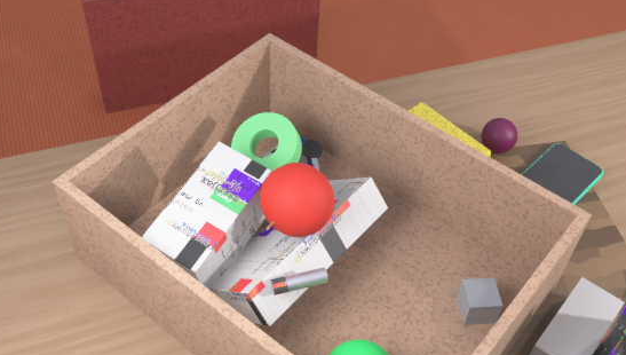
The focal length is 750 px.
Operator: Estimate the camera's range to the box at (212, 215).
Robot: 68 cm.
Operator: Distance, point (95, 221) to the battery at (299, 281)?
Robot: 19 cm.
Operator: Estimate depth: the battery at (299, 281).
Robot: 66 cm.
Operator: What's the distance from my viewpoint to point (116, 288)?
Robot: 76 cm.
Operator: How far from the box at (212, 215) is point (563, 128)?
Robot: 50 cm.
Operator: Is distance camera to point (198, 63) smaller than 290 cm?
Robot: Yes.
